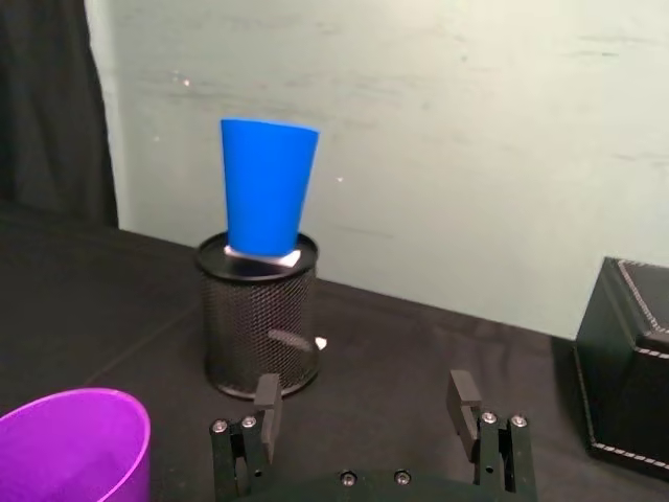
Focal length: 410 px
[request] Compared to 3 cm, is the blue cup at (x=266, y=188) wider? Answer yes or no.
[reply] yes
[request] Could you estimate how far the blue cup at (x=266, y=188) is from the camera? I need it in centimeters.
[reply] 24.5
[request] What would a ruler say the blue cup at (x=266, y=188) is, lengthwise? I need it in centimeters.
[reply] 8.2
